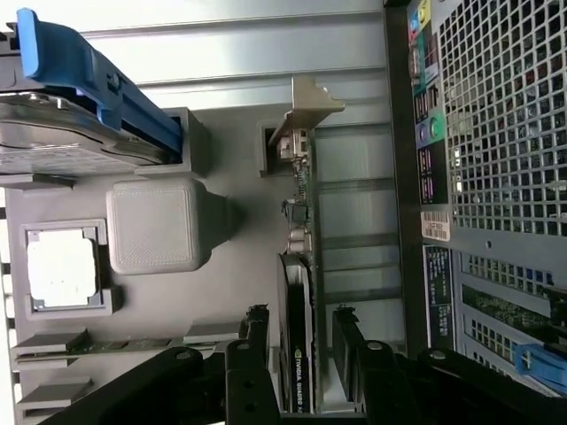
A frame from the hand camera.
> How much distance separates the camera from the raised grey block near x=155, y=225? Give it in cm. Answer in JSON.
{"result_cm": 10.3}
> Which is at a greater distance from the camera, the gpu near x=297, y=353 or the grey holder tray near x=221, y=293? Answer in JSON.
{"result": "grey holder tray"}
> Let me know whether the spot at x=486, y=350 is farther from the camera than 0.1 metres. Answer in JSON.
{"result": true}
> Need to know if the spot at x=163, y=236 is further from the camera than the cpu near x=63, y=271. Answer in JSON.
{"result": false}
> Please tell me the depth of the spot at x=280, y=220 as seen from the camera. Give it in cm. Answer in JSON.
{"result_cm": 24.5}
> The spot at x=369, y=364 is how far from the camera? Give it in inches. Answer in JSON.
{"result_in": 3.7}
